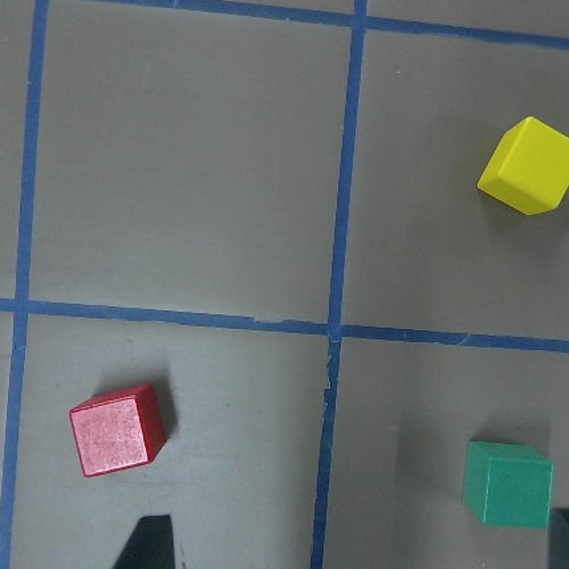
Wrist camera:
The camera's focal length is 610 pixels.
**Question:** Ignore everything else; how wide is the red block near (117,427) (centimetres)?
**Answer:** 6.3 centimetres.

